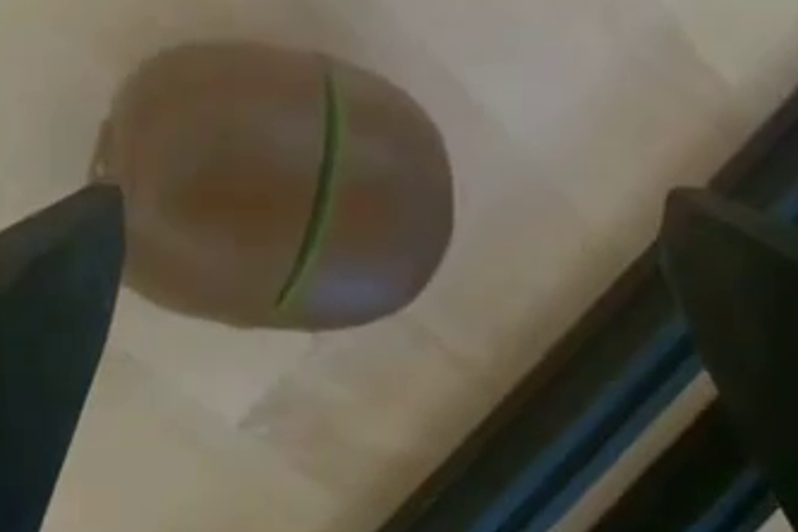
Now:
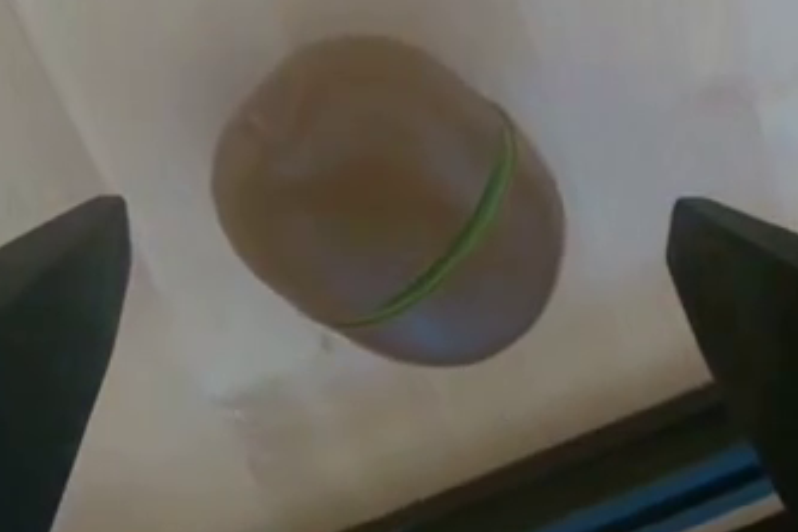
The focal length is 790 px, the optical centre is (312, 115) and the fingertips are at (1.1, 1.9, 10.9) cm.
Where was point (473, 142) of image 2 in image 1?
[300, 100]
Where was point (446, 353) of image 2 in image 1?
[385, 299]
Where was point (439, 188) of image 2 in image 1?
[287, 158]
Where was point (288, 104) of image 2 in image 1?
[118, 144]
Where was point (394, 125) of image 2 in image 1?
[218, 120]
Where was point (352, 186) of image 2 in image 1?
[208, 193]
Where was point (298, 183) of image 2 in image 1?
[160, 214]
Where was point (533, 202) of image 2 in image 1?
[387, 124]
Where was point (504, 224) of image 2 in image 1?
[358, 162]
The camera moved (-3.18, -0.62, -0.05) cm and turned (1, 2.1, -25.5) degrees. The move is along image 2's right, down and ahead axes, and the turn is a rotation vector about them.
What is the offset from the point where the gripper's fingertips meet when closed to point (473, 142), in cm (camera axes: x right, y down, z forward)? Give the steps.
Match in image 1: (300, 100)
Lens distortion: small
With the camera's turn undone = (300, 100) rotated by (-1, -2.1, 25.5) degrees = (277, 103)
Parallax in x = 277 - 473 = -196 px
Pixels from centre = 277 - 312 = -35 px
Depth = (focal length * move right - pixels from centre * move ahead) / parallax = (790 * (-3.18) - (-35) * (-0.05)) / (-196) = (-2512.2 - 1.75) / (-196) = -2513.95 / (-196) = 12.8 cm
Right of the camera = (x - centre x) * depth / focal length = (473 - 312) * 12.8 / 790 = 2.6 cm
Down from the camera = (y - centre y) * depth / focal length = (142 - 115) * 12.8 / 790 = 0.4 cm
Offset = (right, down, depth) - fingertips = (2.6, 0.4, 12.8) - (1.1, 1.9, 10.9) = (1.5, -1.5, 1.9) cm
Between the fingers? no
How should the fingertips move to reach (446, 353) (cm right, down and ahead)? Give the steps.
Match in image 1: (385, 299)
Lens distortion: small
With the camera's turn undone = (385, 299) rotated by (-1, -2.1, 25.5) degrees = (268, 320)
Parallax in x = 268 - 446 = -178 px
Pixels from centre = 268 - 312 = -44 px
Depth = (focal length * move right - pixels from centre * move ahead) / parallax = (790 * (-3.18) - (-44) * (-0.05)) / (-178) = (-2512.2 - 2.2) / (-178) = -2514.4 / (-178) = 14.1 cm
Right of the camera = (x - centre x) * depth / focal length = (446 - 312) * 14.1 / 790 = 2.4 cm
Down from the camera = (y - centre y) * depth / focal length = (353 - 115) * 14.1 / 790 = 4.2 cm
Offset = (right, down, depth) - fingertips = (2.4, 4.2, 14.1) - (1.1, 1.9, 10.9) = (1.3, 2.3, 3.2) cm
Between the fingers? no
